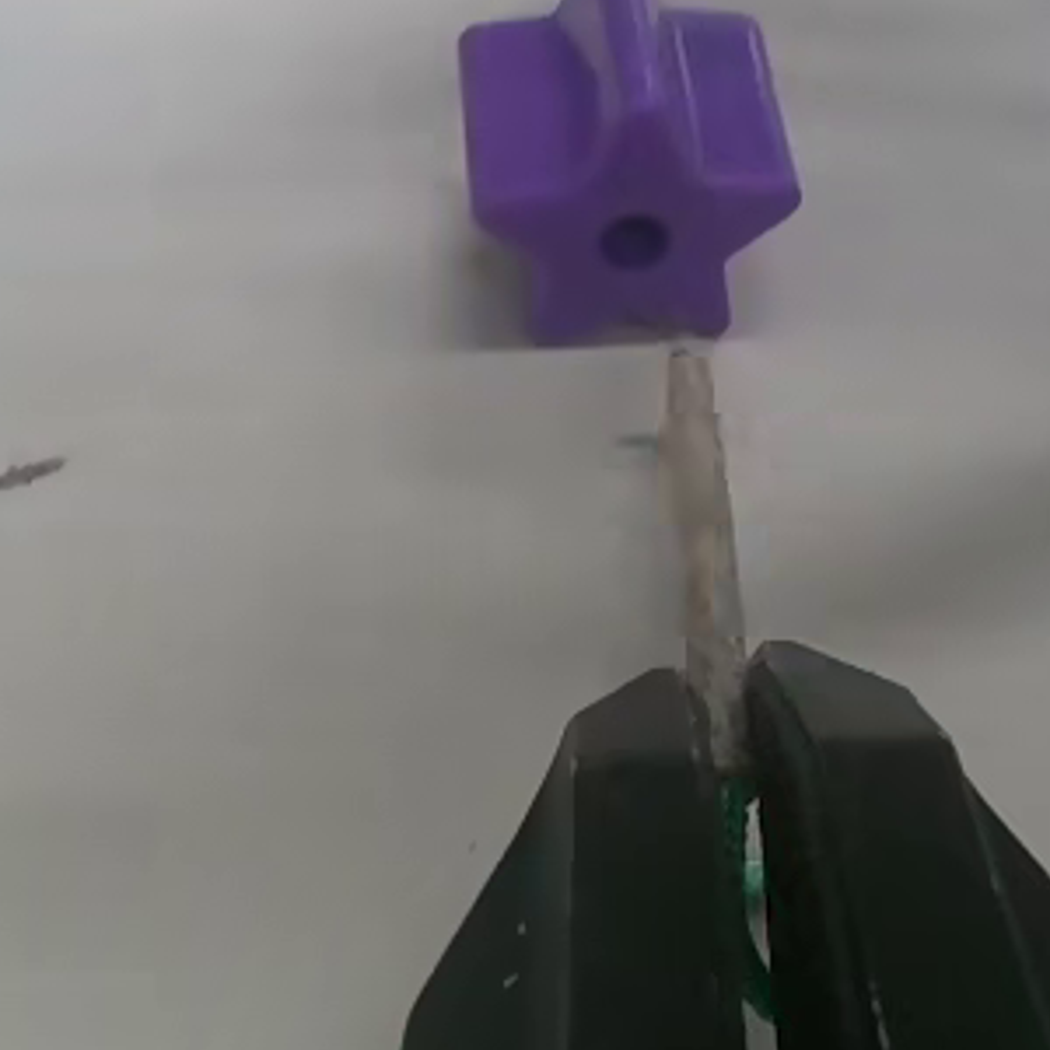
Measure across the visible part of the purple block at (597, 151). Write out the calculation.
Actual size ≈ 3.3 cm
Edges: (470, 183), (779, 106)
Size in the image = sqrt((779 - 470)^2 + (183 - 106)^2) = 318 px
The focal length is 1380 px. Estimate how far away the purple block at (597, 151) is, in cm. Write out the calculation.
Depth = focal length * actual size / size in the image = 1380 * 3.3 / 318 = 14.3 cm
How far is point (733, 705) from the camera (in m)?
0.101
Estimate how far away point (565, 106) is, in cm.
14.0
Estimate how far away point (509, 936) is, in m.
0.071
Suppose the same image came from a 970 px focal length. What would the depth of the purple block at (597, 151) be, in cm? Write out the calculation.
Depth = focal length * actual size / size in the image = 970 * 3.3 / 318 = 10.1 cm
